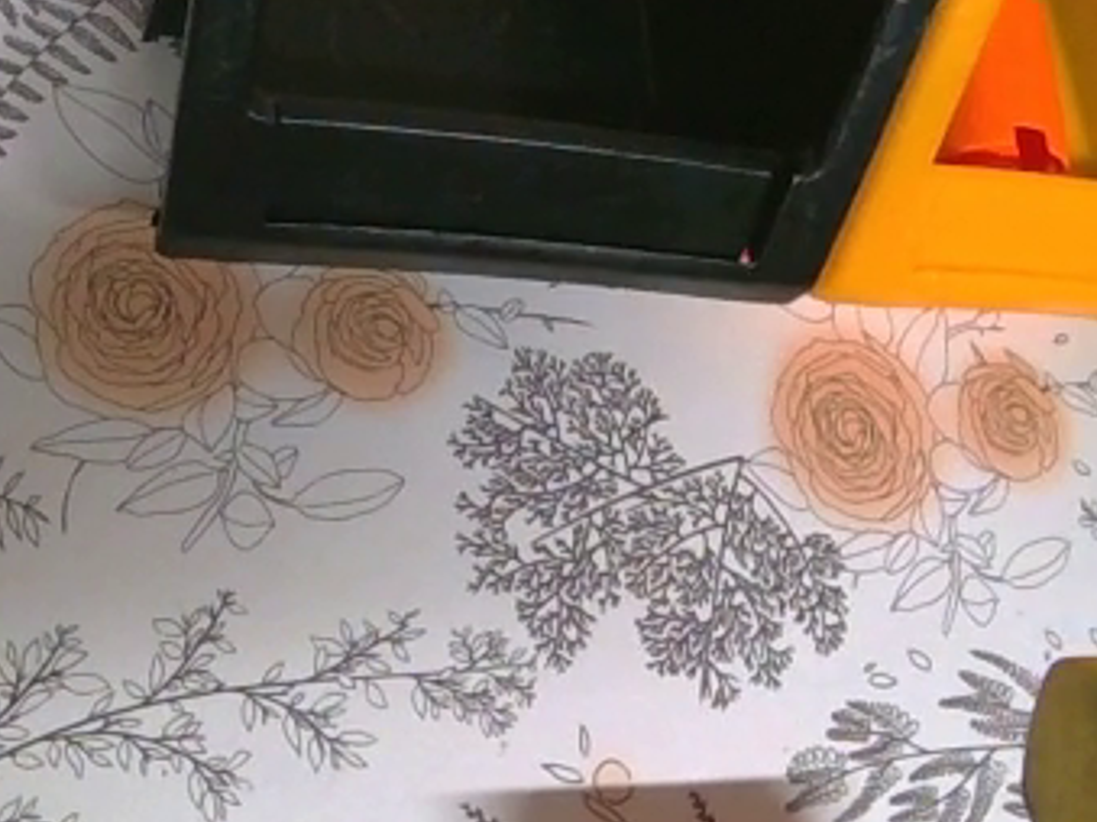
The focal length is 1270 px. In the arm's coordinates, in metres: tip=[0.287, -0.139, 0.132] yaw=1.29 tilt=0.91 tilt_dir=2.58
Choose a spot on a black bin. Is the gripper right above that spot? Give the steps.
Black bin: at (496, 186)
Spot straight below the gripper: (145, 769)
Gap right in the image: about 0.045 m
Gap up in the image: about 0.089 m
Image right, in the arm's axes = (cos(yaw), sin(yaw)) = (cos(1.29), sin(1.29)) = (0.277, 0.961)
Image up, in the arm's axes = (-sin(yaw), cos(yaw)) = (-0.961, 0.277)
Move = gap right * image right + gap up * image up = 0.045 * (0.277, 0.961) + 0.089 * (-0.961, 0.277) = (-0.073, 0.068) m
New position = tip + move = (0.287, -0.139) + (-0.073, 0.068) = (0.214, -0.071) m
Distance to move = sqrt((-0.073)^2 + 0.068^2) = 0.100 m
Lined up (within 0.02 m)? 0.100 >= 0.02, so no
